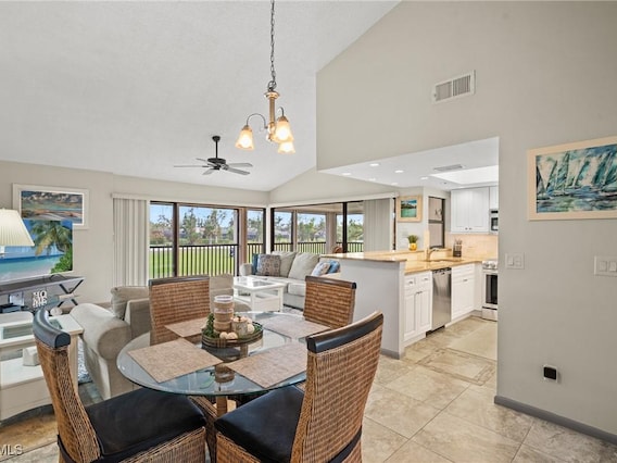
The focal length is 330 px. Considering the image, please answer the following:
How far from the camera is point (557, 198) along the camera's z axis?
240 centimetres

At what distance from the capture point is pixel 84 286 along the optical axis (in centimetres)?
536

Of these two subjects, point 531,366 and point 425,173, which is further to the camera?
point 425,173

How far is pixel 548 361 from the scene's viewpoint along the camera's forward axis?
8.09 feet

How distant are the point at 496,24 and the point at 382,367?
314cm

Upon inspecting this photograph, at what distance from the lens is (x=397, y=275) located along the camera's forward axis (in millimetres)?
3547

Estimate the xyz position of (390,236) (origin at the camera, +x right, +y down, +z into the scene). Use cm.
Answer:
(149, 9, 608)

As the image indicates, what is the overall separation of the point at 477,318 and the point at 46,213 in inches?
273

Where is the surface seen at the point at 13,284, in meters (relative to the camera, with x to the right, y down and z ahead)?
(-4.06, 0.73, 4.37)

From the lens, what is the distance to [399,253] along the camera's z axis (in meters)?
5.01

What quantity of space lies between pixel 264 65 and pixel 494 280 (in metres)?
4.41

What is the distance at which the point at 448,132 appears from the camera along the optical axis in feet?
9.67

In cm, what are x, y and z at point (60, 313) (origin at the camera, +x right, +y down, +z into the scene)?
(-387, 128, 498)

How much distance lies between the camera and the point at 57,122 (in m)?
4.10

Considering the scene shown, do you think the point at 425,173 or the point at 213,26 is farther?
the point at 425,173

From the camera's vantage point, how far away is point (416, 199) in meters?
5.55

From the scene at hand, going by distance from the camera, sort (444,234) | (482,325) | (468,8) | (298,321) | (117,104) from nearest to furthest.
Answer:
(298,321)
(468,8)
(117,104)
(482,325)
(444,234)

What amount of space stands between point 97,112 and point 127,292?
2707 mm

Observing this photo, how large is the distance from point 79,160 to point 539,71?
235 inches

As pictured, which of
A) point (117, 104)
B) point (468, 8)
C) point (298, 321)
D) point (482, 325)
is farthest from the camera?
point (482, 325)

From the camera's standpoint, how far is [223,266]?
25.7ft

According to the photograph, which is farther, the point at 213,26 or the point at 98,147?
the point at 98,147

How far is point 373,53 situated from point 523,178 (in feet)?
6.58
